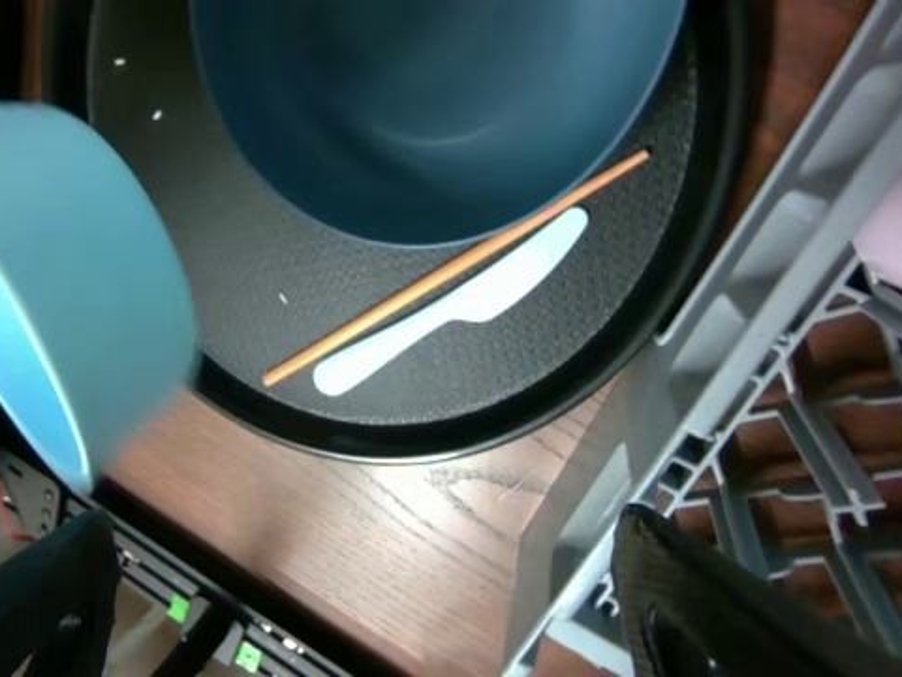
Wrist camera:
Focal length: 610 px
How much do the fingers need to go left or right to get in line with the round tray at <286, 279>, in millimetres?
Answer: Left 48 millimetres.
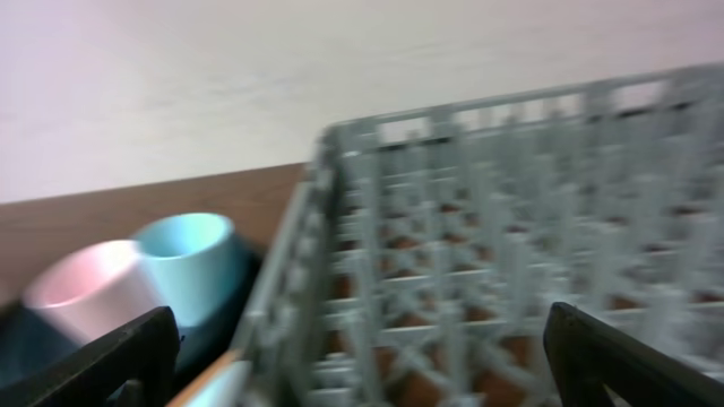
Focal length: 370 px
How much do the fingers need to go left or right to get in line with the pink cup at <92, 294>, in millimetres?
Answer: Left 198 millimetres.
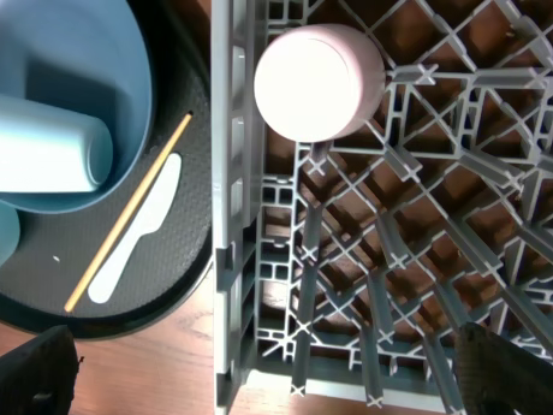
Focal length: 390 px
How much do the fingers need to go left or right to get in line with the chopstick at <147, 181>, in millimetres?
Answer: Left 103 millimetres.
